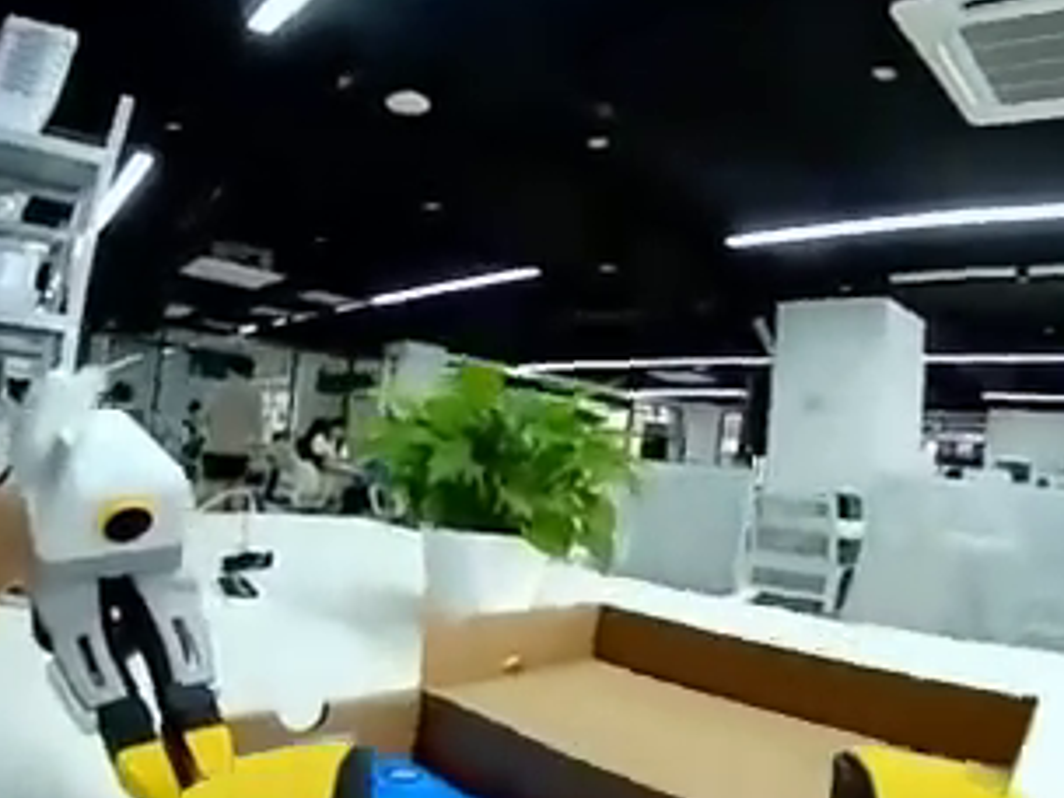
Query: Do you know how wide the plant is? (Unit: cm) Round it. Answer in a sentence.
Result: I'd say 18 cm.
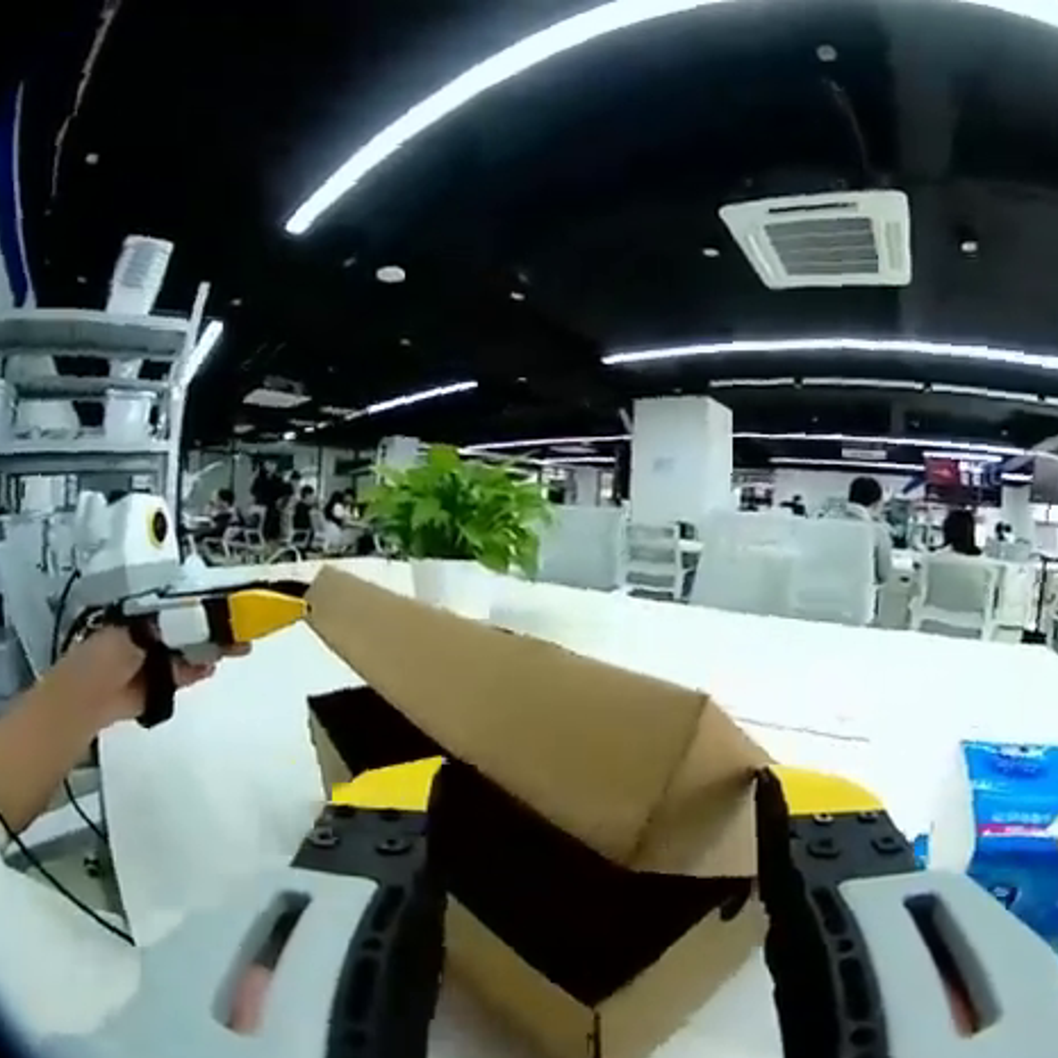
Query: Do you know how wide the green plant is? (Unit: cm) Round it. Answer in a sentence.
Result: I'd say 17 cm.
